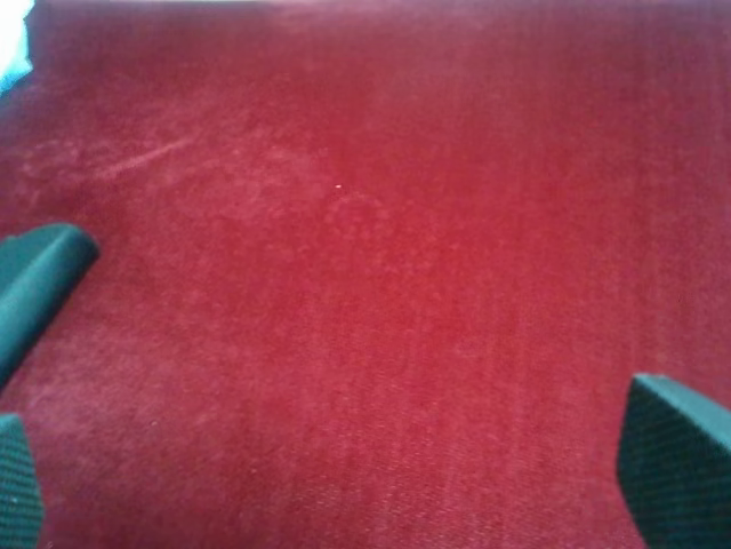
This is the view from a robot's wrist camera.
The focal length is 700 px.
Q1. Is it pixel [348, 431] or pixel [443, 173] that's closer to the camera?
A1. pixel [348, 431]

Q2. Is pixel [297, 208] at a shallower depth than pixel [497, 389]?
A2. no

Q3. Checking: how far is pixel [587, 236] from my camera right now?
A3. 46.4 cm

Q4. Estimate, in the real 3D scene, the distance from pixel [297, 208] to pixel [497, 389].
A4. 19.0 cm

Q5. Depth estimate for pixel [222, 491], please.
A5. 38.3 cm

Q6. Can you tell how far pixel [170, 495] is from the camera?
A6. 38.4 cm

